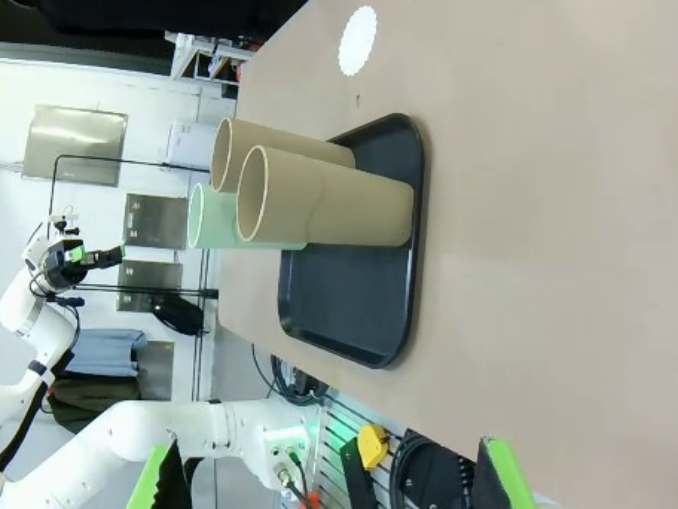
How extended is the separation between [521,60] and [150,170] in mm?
4176

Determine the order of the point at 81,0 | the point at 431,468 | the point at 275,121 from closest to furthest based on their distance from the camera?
the point at 431,468, the point at 275,121, the point at 81,0

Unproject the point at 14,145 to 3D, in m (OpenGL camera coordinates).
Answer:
(-2.607, 0.940, -3.755)

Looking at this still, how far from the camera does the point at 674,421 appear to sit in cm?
26.0

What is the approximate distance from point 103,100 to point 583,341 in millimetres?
4467

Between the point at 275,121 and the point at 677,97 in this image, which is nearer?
the point at 677,97

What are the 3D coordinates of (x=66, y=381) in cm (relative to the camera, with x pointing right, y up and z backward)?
(-210.5, -94.9, -369.8)

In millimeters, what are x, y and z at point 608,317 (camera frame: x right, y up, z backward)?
(174, -38, -316)

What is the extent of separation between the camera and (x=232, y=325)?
41.51 inches

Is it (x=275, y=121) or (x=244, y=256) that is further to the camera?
(x=244, y=256)

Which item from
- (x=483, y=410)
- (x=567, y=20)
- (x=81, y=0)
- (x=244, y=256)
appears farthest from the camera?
(x=81, y=0)

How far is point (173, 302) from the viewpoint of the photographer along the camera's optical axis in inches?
163.43

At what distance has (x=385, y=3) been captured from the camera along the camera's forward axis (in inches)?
24.07

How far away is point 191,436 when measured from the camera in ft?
2.985

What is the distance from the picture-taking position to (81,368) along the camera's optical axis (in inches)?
147.60

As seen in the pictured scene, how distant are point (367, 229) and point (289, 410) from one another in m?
0.623

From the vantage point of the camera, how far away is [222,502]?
439.1 cm

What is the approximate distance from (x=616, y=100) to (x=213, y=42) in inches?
122.03

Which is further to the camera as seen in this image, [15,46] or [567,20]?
[15,46]

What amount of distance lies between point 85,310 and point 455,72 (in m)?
4.152

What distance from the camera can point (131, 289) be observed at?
411.4 cm

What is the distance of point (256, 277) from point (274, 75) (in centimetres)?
37.9

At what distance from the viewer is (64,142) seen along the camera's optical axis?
12.785 ft
